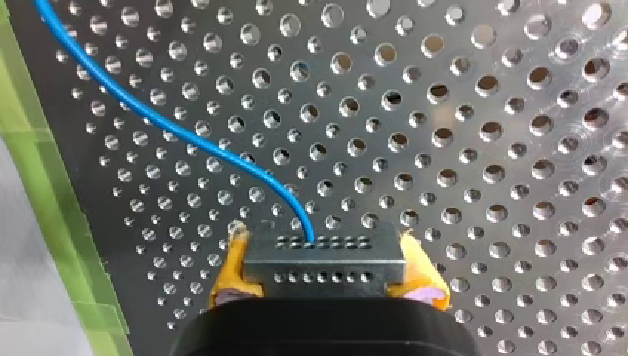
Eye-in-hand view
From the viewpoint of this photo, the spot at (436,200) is 21.7 cm away.
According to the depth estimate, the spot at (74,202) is 28.3 cm from the camera.
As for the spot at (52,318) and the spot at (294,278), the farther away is the spot at (52,318).
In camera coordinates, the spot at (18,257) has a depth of 33.0 cm.
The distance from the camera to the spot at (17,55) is 24.9 cm.
